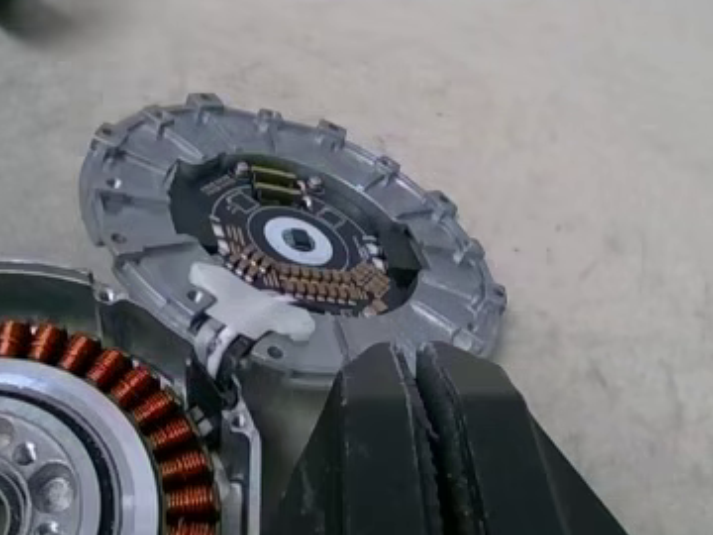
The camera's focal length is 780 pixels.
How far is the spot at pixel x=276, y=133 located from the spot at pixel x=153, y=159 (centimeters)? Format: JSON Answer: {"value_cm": 3.7}
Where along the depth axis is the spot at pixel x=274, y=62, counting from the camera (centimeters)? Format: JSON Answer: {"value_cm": 22.2}
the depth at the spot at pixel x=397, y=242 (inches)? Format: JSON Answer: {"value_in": 6.8}
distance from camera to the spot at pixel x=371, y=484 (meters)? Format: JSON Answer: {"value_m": 0.067}
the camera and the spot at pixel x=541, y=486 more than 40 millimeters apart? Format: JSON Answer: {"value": true}
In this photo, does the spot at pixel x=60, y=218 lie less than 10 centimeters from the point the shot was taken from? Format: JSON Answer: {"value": false}
